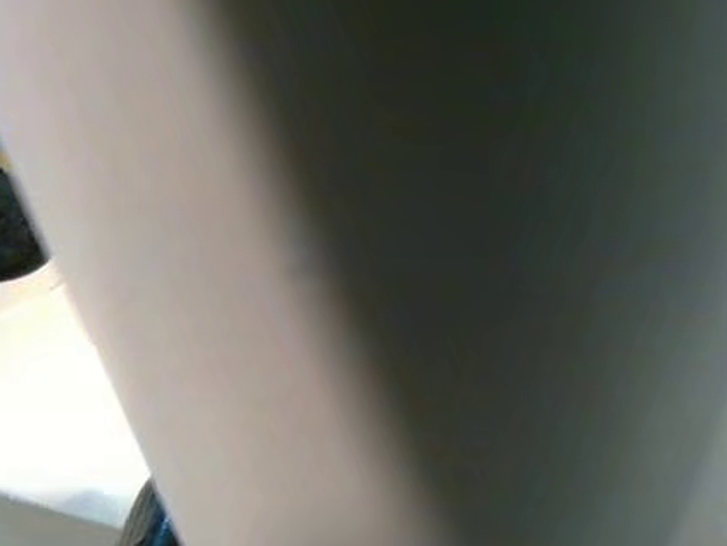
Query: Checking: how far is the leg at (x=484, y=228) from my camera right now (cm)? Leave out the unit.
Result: 4.7
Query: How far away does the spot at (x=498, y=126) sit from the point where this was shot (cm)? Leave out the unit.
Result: 4.4
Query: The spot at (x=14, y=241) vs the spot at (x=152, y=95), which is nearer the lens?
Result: spot at (x=152, y=95)
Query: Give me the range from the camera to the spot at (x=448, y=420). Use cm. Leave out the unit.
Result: 5.3
